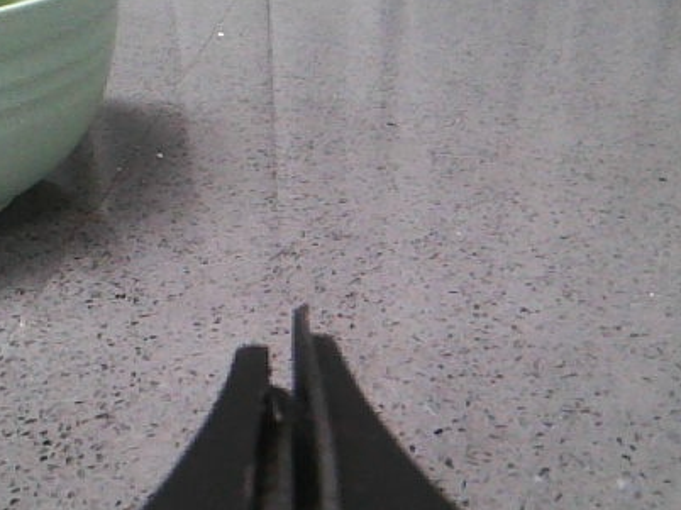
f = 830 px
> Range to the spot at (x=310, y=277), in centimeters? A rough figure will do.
Estimated at 30 cm.
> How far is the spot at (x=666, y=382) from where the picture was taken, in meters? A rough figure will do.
Close to 0.25 m.
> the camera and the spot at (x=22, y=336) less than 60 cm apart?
yes
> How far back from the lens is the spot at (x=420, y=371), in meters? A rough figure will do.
Around 0.26 m.
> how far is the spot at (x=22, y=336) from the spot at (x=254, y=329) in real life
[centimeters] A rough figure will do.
7 cm
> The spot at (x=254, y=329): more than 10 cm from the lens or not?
yes
